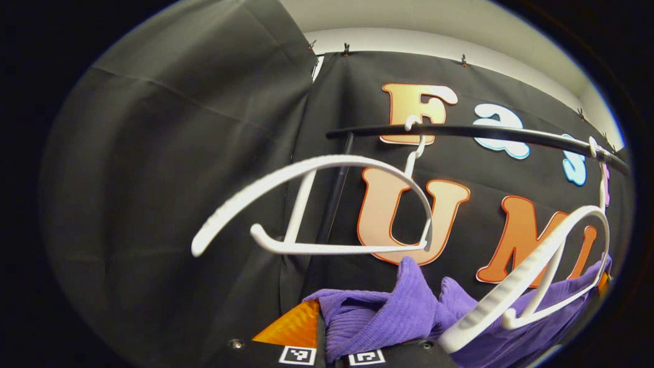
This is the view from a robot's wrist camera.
Between point (386, 103) and point (195, 217), which is nearer the lens? point (195, 217)
Point (451, 175) — depth in millimetres? 467
If I drew a straight line from point (195, 217) to point (230, 100), how long would it be in millimetres? 338
i need the depth for point (227, 105)
In millimetres, please. 425
Are the camera and point (208, 170) separated by more than 520 mm? no
Taking 680 mm as the threshold, is point (230, 100) beyond it from the camera? no
What is the depth value of point (210, 208) in millimetres? 411
